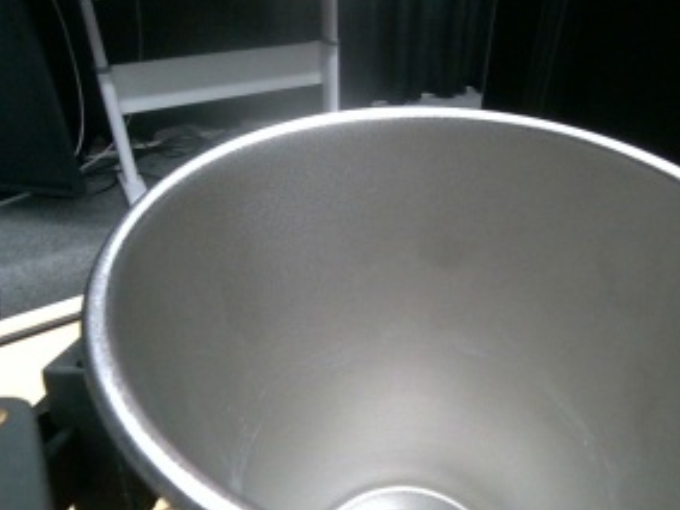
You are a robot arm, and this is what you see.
3D dist the surface at (422,276) to the steel cup located at (489,334) (centimetres): 2
line length the surface at (413,15) to the surface at (161,154) (centimetres): 121
depth at the steel cup located at (489,334) (centimetres): 12
straight-line distance the surface at (542,271) to the surface at (362,429) (centimetres): 6
viewer distance to the surface at (274,111) (centimetres): 220
